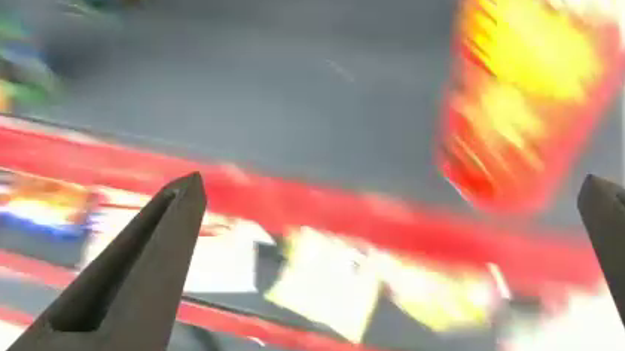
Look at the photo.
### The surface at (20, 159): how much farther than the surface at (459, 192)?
85 millimeters

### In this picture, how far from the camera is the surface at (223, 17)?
420 millimeters

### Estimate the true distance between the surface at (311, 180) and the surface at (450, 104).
114 millimeters

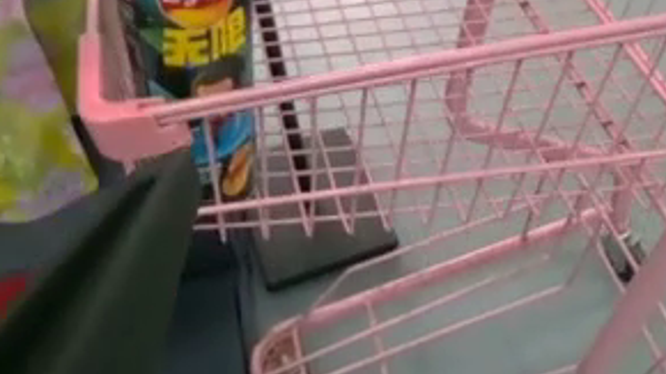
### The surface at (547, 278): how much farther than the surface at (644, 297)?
630 millimeters

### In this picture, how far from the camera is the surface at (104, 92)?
404 millimeters

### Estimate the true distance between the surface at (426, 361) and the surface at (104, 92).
799 millimeters

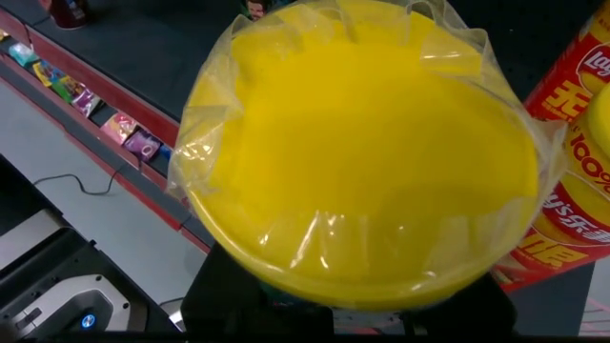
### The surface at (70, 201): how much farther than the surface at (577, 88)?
1179 millimeters

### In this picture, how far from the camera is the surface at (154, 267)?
1240 millimeters

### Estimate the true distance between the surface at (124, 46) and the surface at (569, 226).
611 millimeters

